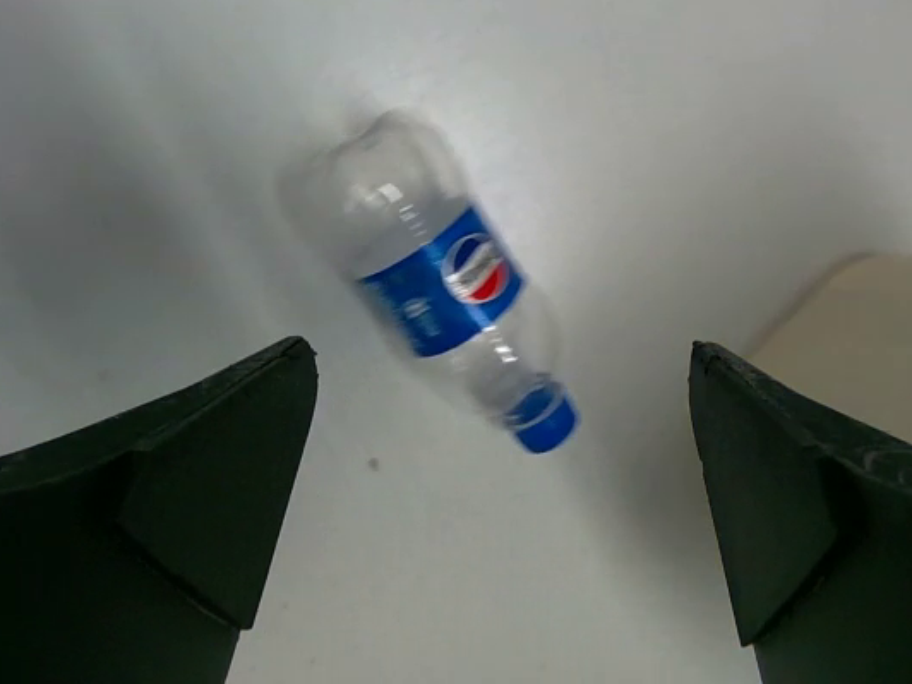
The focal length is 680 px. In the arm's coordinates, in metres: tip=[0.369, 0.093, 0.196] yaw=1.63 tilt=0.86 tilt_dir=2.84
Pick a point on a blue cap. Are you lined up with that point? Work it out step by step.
Blue cap: at (542, 419)
Spot straight below the gripper: (397, 295)
Gap right in the picture: about 0.065 m
Gap up in the picture: about -0.059 m
Picture right, in the arm's axes = (cos(yaw), sin(yaw)) = (cos(1.63), sin(1.63)) = (-0.059, 0.998)
Picture up, in the arm's axes = (-sin(yaw), cos(yaw)) = (-0.998, -0.059)
Move = gap right * picture right + gap up * picture up = 0.065 * (-0.059, 0.998) + (-0.059) * (-0.998, -0.059) = (0.055, 0.068) m
New position = tip + move = (0.369, 0.093) + (0.055, 0.068) = (0.424, 0.161) m
Length of the move = sqrt(0.055^2 + 0.068^2) = 0.087 m
Lined up (within 0.02 m)? 0.087 >= 0.02, so no
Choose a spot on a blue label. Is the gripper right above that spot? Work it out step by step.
Blue label: at (458, 282)
Spot straight below the gripper: (397, 295)
Gap right in the picture: about 0.021 m
Gap up in the picture: about 0.005 m
Picture right, in the arm's axes = (cos(yaw), sin(yaw)) = (cos(1.63), sin(1.63)) = (-0.059, 0.998)
Picture up, in the arm's axes = (-sin(yaw), cos(yaw)) = (-0.998, -0.059)
Move = gap right * picture right + gap up * picture up = 0.021 * (-0.059, 0.998) + 0.005 * (-0.998, -0.059) = (-0.006, 0.021) m
New position = tip + move = (0.369, 0.093) + (-0.006, 0.021) = (0.363, 0.114) m
Length of the move = sqrt((-0.006)^2 + 0.021^2) = 0.022 m
Lined up (within 0.02 m)? 0.022 >= 0.02, so no
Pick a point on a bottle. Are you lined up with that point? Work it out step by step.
Bottle: at (390, 213)
Spot straight below the gripper: (397, 295)
Gap right in the picture: about -0.002 m
Gap up in the picture: about 0.030 m
Picture right, in the arm's axes = (cos(yaw), sin(yaw)) = (cos(1.63), sin(1.63)) = (-0.059, 0.998)
Picture up, in the arm's axes = (-sin(yaw), cos(yaw)) = (-0.998, -0.059)
Move = gap right * picture right + gap up * picture up = -0.002 * (-0.059, 0.998) + 0.030 * (-0.998, -0.059) = (-0.030, -0.004) m
New position = tip + move = (0.369, 0.093) + (-0.030, -0.004) = (0.339, 0.089) m
Length of the move = sqrt((-0.030)^2 + (-0.004)^2) = 0.030 m
Lined up (within 0.02 m)? 0.030 >= 0.02, so no
